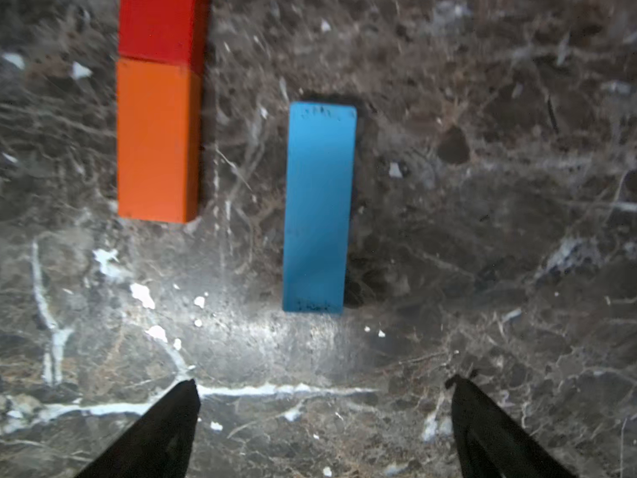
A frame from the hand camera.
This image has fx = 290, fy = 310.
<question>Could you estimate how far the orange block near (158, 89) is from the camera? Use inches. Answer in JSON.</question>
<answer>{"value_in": 4.6}</answer>
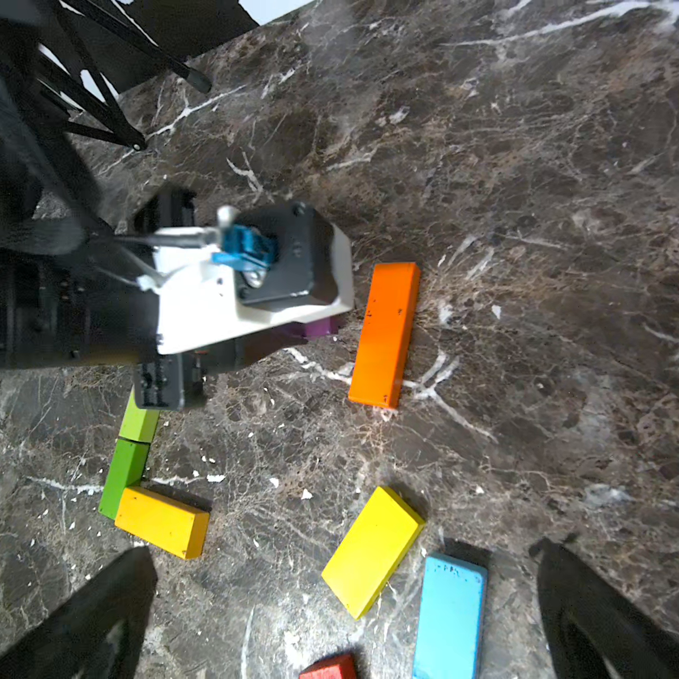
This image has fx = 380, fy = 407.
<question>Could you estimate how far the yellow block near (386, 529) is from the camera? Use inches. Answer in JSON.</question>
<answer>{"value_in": 8.3}</answer>
